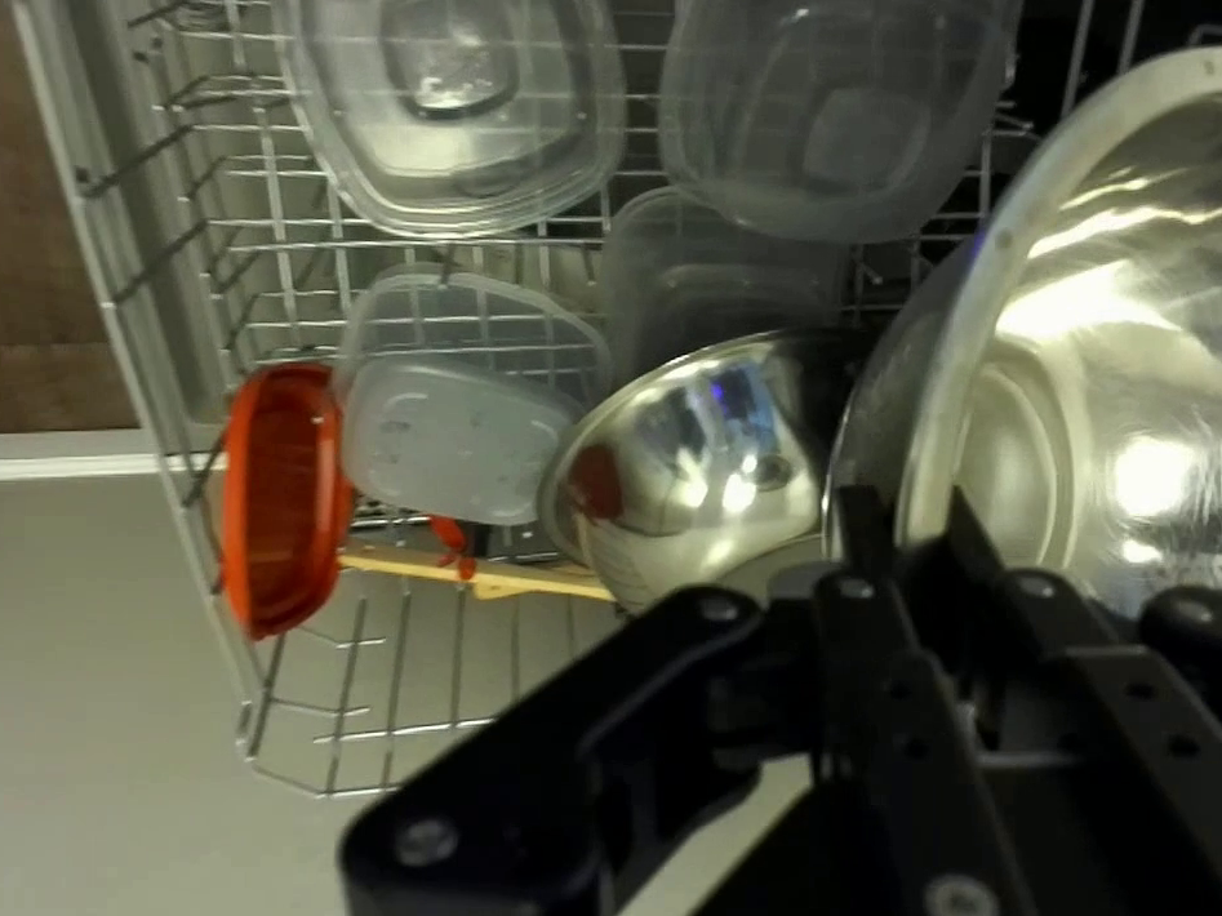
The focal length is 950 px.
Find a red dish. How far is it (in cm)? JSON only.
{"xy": [281, 498], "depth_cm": 56.7}
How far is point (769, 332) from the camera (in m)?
0.561
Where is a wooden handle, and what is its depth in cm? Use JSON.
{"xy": [469, 572], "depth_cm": 65.6}
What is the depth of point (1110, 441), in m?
0.239
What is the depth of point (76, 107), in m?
0.422
